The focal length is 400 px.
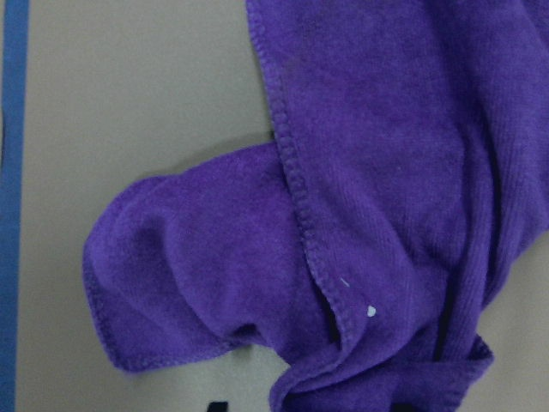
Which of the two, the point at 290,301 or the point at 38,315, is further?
the point at 38,315

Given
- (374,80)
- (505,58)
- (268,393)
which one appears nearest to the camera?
(505,58)

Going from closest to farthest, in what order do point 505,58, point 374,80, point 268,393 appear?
1. point 505,58
2. point 374,80
3. point 268,393

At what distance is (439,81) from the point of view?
147 mm

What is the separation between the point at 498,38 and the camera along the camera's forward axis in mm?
130

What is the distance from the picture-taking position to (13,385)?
182 millimetres

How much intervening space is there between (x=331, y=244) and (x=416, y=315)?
0.04 meters

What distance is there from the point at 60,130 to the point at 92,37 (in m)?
0.04

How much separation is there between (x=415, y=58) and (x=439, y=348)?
11.2cm

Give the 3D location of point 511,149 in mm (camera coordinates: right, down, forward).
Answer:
(80, -19, 133)

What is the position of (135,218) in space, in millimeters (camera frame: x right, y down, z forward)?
(-52, 5, 148)

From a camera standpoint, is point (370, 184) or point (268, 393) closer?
point (370, 184)

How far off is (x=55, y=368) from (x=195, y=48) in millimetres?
154

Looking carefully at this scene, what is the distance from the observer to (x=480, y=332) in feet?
0.55

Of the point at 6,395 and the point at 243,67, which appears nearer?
the point at 243,67

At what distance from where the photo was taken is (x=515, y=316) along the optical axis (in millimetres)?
165

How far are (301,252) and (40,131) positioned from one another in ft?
0.39

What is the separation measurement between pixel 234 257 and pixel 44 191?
88 millimetres

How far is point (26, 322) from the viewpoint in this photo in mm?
177

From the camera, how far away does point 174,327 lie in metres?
0.16

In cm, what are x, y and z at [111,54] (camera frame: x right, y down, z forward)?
(-6.5, -6.0, 15.8)

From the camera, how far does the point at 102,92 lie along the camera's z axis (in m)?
0.16

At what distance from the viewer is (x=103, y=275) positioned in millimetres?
157
